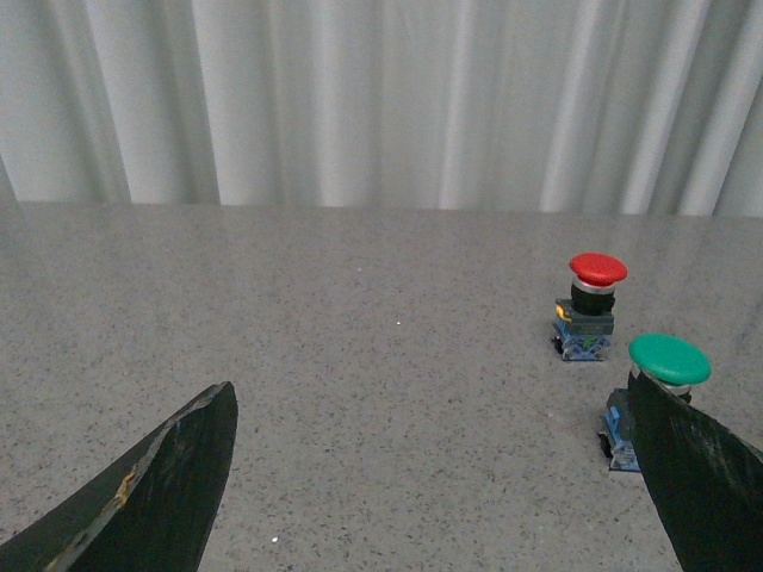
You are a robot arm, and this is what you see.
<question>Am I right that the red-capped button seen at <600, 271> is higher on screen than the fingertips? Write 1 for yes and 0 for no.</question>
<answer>1</answer>
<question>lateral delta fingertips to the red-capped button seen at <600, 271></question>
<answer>Right 14.2 centimeters</answer>
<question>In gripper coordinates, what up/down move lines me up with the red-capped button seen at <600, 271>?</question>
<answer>Down 8.5 centimeters</answer>
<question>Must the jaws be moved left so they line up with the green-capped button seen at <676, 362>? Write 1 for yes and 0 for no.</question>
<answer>0</answer>
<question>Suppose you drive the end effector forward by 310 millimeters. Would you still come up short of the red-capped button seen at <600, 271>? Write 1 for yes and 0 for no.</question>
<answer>0</answer>
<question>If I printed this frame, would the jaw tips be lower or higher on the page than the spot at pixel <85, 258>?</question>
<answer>Lower</answer>
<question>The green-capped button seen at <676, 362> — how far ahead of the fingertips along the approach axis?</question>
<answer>11.1 centimeters</answer>
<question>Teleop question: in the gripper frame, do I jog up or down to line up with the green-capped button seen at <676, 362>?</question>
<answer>Down</answer>
